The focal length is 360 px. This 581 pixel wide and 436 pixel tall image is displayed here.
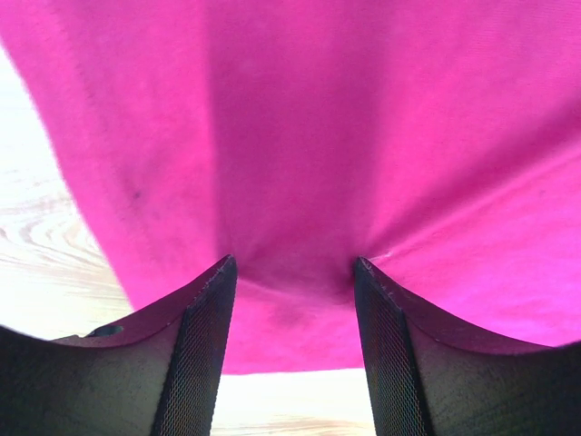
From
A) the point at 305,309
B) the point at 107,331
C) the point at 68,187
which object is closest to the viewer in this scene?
the point at 107,331

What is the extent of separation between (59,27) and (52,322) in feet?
0.47

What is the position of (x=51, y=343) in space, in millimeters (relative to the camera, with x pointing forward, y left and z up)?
(41, 29, -14)

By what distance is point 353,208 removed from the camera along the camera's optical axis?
0.471 feet

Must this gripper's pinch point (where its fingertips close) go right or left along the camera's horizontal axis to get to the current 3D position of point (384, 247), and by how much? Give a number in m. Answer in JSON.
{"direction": "right", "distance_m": 0.039}

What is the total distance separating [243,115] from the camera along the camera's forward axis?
5.02 inches

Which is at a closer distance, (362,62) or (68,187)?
(362,62)

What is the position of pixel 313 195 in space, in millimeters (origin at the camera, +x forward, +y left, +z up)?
(141, -7, 10)

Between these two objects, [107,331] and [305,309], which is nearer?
[107,331]

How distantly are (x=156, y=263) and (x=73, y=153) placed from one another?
57 mm

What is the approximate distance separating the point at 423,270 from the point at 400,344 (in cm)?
8.0

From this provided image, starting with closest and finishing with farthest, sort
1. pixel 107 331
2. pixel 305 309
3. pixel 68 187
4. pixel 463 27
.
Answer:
pixel 107 331 → pixel 463 27 → pixel 68 187 → pixel 305 309

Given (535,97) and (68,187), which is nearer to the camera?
(535,97)

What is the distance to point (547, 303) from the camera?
0.16m

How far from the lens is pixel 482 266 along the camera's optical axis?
15.5 cm

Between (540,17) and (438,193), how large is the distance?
6.3 centimetres

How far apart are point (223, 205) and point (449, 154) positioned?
89 millimetres

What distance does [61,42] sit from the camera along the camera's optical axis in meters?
0.11

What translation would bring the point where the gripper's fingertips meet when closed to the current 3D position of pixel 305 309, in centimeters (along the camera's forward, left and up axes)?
(1.9, -0.5, -2.2)

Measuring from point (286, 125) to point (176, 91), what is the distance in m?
0.04

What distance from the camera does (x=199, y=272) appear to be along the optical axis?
0.528ft

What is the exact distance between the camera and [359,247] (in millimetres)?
152

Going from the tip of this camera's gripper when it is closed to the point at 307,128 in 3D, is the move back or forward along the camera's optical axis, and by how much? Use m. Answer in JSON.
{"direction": "back", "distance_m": 0.020}

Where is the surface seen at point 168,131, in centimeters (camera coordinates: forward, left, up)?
(13.0, 4.7, 3.3)

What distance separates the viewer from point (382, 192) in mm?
139

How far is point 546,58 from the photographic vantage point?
0.11 m

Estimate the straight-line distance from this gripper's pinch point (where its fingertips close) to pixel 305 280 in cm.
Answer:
1.4
